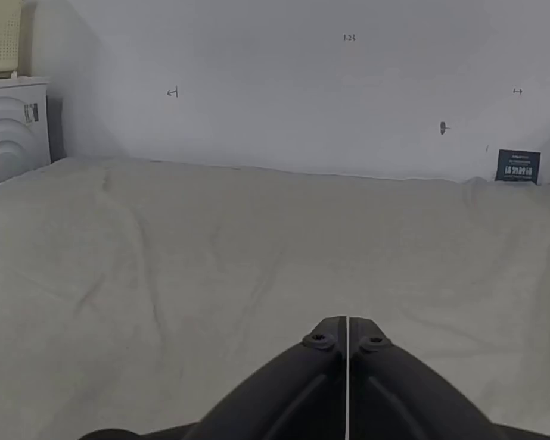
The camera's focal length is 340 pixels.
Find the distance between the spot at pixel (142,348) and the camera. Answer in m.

approximately 0.358 m

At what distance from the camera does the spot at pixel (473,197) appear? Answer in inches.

approximately 31.9 in

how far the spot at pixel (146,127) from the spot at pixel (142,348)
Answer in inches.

approximately 43.3 in

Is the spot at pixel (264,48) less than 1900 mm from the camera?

yep

